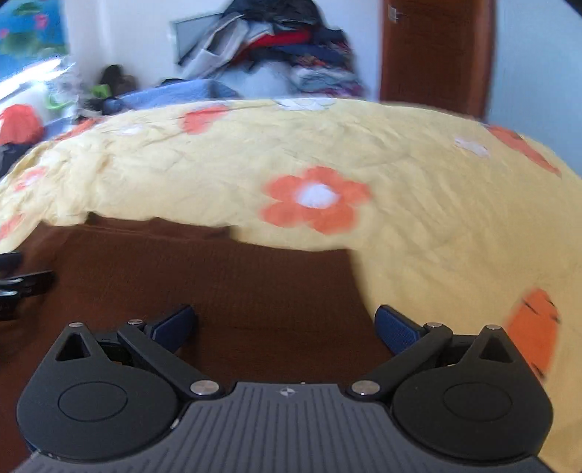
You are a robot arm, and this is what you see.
distance from camera to the surface at <85, 82> (feet) = 5.3
the surface at <142, 57> z-depth (feet) = 6.5
the surface at <412, 274> depth from viewpoint (feet) = 0.5
sensor-to-surface at <447, 59> distance (feet) = 5.3
the surface at <334, 73> range from camera (feet) = 5.3
Euclidean the surface at <334, 73>–the surface at <142, 57> (feet) = 6.3
line length the surface at <412, 274> to the surface at <436, 65> (feet) = 7.8
measured depth of the surface at <436, 65> (feet) = 5.5
